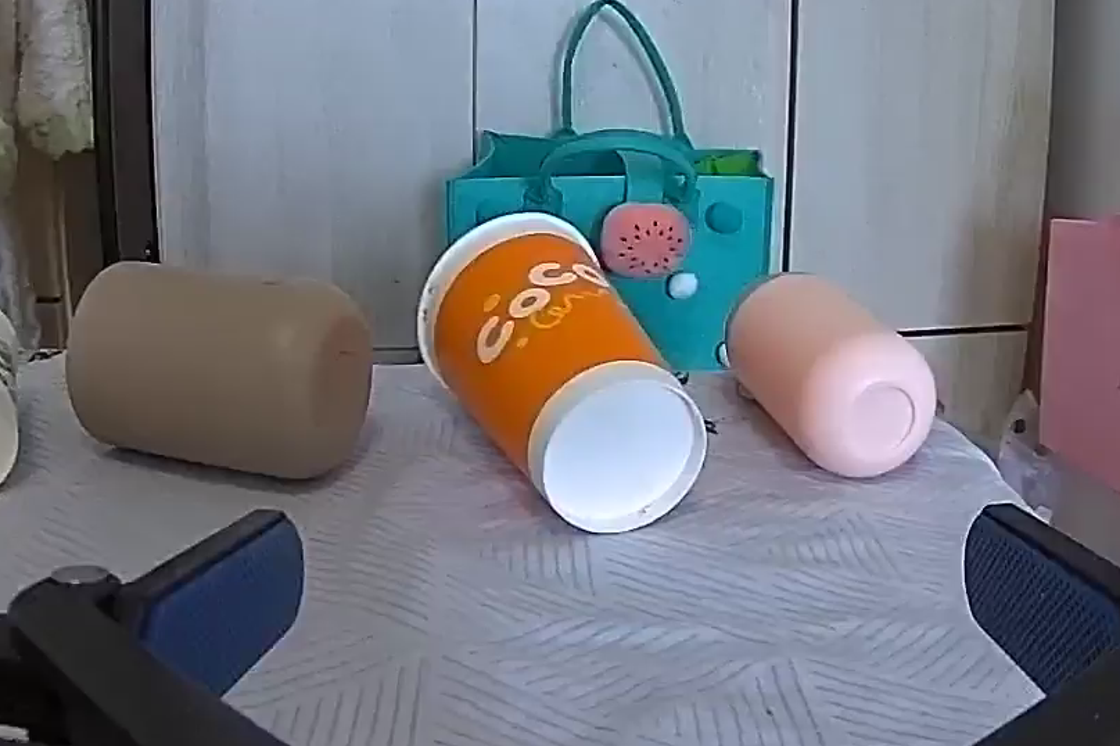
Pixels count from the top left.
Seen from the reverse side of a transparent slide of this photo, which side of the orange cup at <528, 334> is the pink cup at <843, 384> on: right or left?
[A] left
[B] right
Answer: [A] left
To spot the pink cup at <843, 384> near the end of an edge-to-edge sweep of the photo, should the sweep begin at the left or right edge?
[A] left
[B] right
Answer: [A] left
